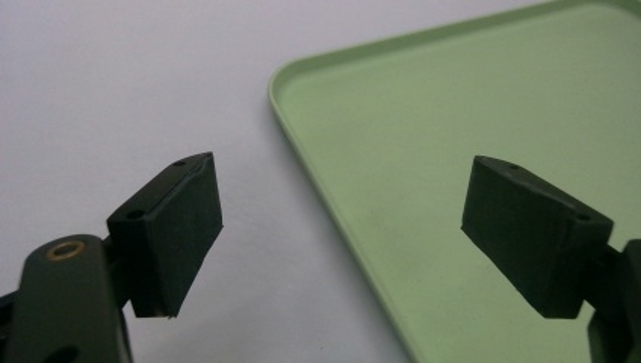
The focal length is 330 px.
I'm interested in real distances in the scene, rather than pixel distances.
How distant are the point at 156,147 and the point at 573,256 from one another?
0.640ft

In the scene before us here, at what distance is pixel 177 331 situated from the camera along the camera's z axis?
0.140 metres

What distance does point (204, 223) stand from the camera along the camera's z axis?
0.319 ft

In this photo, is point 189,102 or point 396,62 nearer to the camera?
point 189,102

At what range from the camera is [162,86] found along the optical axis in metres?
0.216

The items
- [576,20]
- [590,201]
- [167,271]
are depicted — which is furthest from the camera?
[576,20]

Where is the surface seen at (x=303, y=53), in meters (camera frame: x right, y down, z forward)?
(-0.013, -0.097, 0.248)

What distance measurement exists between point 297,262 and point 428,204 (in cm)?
8.0

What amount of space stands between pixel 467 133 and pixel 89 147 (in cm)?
23.1

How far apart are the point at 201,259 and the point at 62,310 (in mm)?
41

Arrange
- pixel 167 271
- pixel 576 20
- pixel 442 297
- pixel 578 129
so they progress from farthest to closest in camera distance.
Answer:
pixel 576 20, pixel 578 129, pixel 442 297, pixel 167 271

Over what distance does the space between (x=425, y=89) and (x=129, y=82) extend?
203mm

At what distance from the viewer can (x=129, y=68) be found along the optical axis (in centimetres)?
22.2

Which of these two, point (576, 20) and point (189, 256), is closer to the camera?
point (189, 256)

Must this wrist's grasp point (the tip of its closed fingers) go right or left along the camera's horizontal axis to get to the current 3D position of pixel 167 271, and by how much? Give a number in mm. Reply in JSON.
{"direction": "left", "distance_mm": 45}

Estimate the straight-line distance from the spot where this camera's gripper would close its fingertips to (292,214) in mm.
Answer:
70

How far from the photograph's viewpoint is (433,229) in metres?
0.176

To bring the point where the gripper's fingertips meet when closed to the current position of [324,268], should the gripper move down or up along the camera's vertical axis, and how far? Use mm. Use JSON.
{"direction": "down", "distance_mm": 40}

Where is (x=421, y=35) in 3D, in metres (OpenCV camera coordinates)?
(0.079, -0.115, 0.258)

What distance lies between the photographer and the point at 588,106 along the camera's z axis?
243 mm

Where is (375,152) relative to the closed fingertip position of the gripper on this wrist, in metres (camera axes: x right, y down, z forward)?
(0.024, -0.020, 0.089)

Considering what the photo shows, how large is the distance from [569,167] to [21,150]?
32.7 cm

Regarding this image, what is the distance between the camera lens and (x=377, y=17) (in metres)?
0.284

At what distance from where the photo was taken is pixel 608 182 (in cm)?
20.5

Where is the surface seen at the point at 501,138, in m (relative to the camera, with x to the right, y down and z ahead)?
(0.120, -0.029, 0.217)

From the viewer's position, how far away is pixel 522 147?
0.215 meters

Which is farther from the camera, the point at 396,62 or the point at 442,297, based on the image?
the point at 396,62
